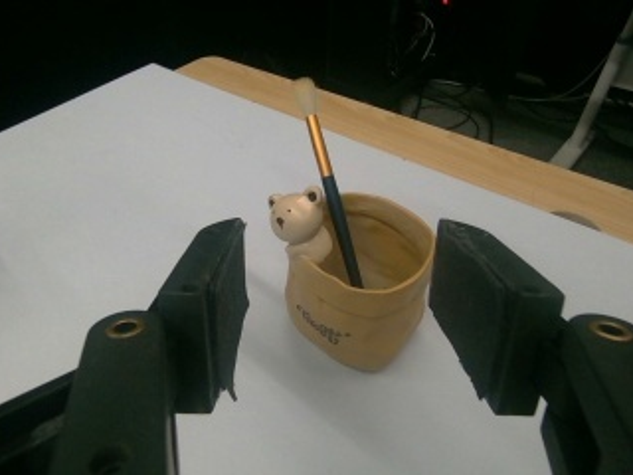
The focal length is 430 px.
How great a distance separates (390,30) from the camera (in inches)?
63.85

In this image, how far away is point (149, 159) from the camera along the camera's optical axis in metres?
0.426

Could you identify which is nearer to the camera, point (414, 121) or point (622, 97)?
point (414, 121)

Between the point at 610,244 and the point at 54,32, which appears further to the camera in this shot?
the point at 54,32

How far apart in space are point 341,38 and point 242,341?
140.0cm

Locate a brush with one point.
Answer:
[331, 189]

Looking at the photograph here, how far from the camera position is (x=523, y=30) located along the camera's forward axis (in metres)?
1.379

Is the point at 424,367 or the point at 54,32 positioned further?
the point at 54,32

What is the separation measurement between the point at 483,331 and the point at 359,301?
0.126 meters

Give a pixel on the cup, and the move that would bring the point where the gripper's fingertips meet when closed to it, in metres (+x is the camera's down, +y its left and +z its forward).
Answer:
[362, 297], offset (0.022, -0.017, 0.092)

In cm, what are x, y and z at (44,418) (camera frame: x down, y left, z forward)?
(2.7, 4.1, 6.2)

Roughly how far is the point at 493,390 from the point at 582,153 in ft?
5.648

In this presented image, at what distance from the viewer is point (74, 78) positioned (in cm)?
92.1

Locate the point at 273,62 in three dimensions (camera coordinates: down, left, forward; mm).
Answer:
(-616, 151, 1504)

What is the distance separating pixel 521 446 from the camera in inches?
8.80

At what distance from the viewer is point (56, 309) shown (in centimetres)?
29.8

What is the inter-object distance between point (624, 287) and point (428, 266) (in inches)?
6.76

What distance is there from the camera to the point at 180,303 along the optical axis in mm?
72

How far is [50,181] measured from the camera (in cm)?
40.8
